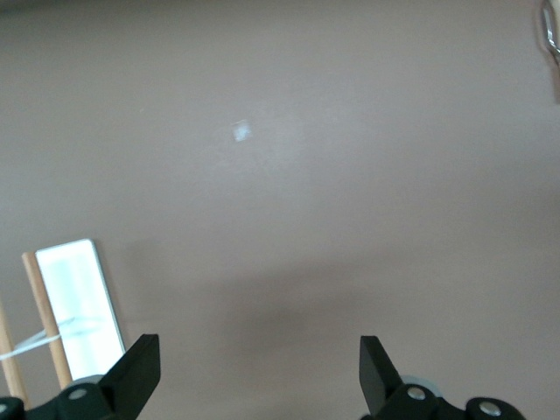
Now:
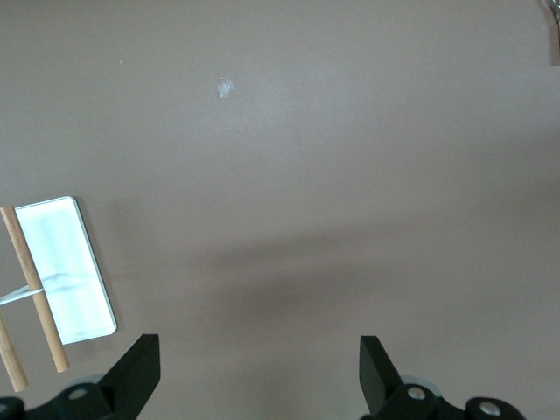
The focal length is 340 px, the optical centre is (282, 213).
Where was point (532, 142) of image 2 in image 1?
[545, 176]
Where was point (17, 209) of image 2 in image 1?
[38, 254]
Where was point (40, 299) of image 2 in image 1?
[56, 346]
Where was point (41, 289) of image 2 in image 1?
[58, 335]
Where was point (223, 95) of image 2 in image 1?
[239, 139]
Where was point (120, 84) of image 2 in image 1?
[140, 131]
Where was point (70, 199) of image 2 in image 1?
[88, 241]
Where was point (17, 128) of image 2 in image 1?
[41, 174]
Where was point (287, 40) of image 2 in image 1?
[300, 86]
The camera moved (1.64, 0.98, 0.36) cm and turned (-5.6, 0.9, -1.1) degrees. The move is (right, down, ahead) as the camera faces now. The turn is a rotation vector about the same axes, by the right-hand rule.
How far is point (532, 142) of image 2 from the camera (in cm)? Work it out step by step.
Same point in image 1: (545, 176)
Lens distortion: small
Corrected for the turn = (545, 176) rotated by (5.6, -0.9, 1.1) degrees = (541, 148)
Shift in x = 541 - 532 = 9 px, too small to triangulate
Depth ≈ 53.0 cm
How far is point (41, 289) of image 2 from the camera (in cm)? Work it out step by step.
Same point in image 1: (58, 335)
Lens distortion: small
Corrected for the turn = (58, 335) rotated by (5.6, -0.9, 1.1) degrees = (55, 295)
Shift in x = 55 - 41 = 14 px
Pixels from centre = 55 - 282 = -227 px
Depth = (focal length · move right - pixels from centre · move ahead) / shift = (340 · 1.64 - (-227) · 0.36) / 14 = (557.6 - (-81.72)) / 14 = 639.32 / 14 = 45.7 cm
